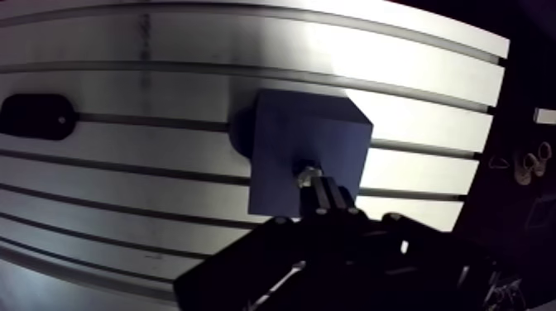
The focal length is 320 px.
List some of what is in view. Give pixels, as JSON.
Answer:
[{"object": "small metallic bolt", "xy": [306, 175]}]

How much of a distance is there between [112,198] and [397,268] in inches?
11.47

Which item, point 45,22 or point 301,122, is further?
point 45,22

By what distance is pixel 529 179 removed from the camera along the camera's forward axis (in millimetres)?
1278

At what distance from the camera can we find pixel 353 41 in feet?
0.77

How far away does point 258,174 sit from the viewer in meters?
0.20

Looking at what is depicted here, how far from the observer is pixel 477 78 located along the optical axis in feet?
0.79

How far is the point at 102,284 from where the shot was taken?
35.3 cm

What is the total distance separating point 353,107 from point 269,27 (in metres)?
0.09

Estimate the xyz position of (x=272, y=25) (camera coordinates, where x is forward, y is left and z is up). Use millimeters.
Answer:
(230, -5, 103)

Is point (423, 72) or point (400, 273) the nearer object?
point (400, 273)

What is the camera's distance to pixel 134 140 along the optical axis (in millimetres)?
274

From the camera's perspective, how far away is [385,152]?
27.4 centimetres

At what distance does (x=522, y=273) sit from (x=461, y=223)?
964mm

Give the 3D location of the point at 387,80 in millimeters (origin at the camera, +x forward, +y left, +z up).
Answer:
(246, -101, 65)

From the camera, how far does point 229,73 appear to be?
9.97 inches

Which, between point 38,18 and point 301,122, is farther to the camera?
point 38,18

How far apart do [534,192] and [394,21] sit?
1.95m
